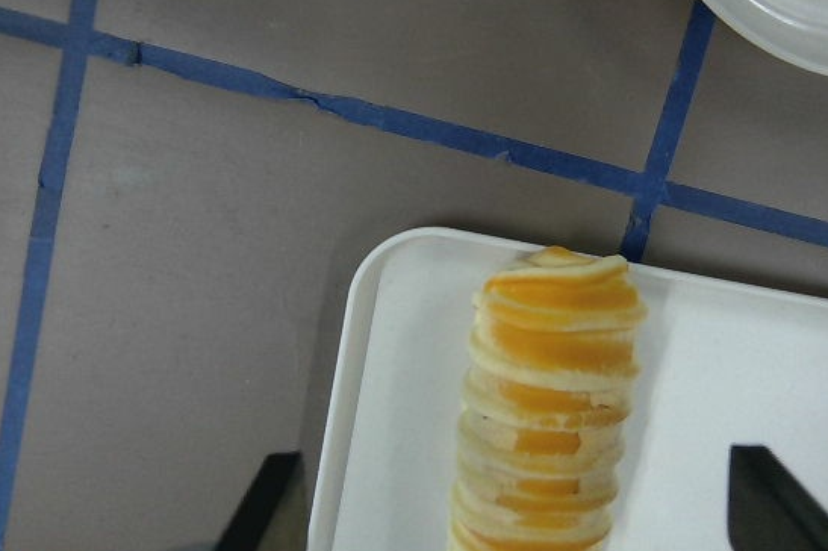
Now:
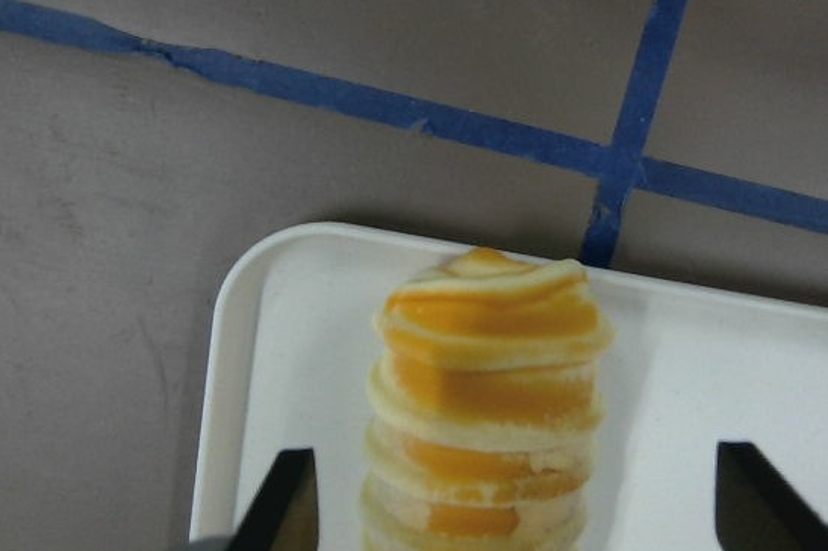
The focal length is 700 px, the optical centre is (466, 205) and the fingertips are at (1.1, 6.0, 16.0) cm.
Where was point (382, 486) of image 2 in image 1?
[477, 419]
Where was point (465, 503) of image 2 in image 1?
[545, 428]
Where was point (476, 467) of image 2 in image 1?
[553, 402]
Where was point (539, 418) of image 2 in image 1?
[597, 367]
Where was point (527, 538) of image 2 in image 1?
[586, 455]
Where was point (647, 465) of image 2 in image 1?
[666, 411]
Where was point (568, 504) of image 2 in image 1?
[614, 433]
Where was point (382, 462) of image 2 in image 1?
[479, 400]
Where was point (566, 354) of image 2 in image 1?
[617, 322]
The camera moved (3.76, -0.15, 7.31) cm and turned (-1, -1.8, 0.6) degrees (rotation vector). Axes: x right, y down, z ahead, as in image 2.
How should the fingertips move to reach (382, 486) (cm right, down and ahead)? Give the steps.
Match in image 1: (477, 419)
Lens distortion: small
Corrected for the turn = (477, 419) rotated by (1, 1.8, -0.6) degrees = (501, 406)
Disparity in x = 501 − 382 = 119 px
Pixels from centre = 501 − 466 = 35 px
Depth = (focal length × move right − pixels from centre × move ahead) ÷ disparity = (700 × 3.76 − 35 × 7.31) ÷ 119 = (2632 − 255.85) ÷ 119 = 2376.15 ÷ 119 = 20.0 cm
Right of the camera = (x − centre x) × depth ÷ focal length = (382 − 466) × 20.0 ÷ 700 = -2.4 cm
Down from the camera = (y − centre y) × depth ÷ focal length = (486 − 205) × 20.0 ÷ 700 = 8.0 cm
Offset = (right, down, depth) − fingertips = (-2.4, 8.0, 20.0) − (1.1, 6.0, 16.0) = (-3.5, 2.0, 4.0) cm
If I closed now, would that point be between the fingertips? no
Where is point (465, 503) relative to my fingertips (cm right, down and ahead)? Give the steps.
Match in image 1: (545, 428)
Lens distortion: small
Corrected for the turn = (545, 428) rotated by (1, 1.8, -0.6) degrees = (569, 415)
Disparity in x = 569 − 465 = 104 px
Pixels from centre = 569 − 466 = 103 px
Depth = (focal length × move right − pixels from centre × move ahead) ÷ disparity = (700 × 3.76 − 103 × 7.31) ÷ 104 = (2632 − 752.93) ÷ 104 = 1879.07 ÷ 104 = 18.1 cm
Right of the camera = (x − centre x) × depth ÷ focal length = (465 − 466) × 18.1 ÷ 700 = 0.0 cm
Down from the camera = (y − centre y) × depth ÷ focal length = (503 − 205) × 18.1 ÷ 700 = 7.7 cm
Offset = (right, down, depth) − fingertips = (0.0, 7.7, 18.1) − (1.1, 6.0, 16.0) = (-1.1, 1.7, 2.1) cm
If I closed now, would that point be between the fingertips? no
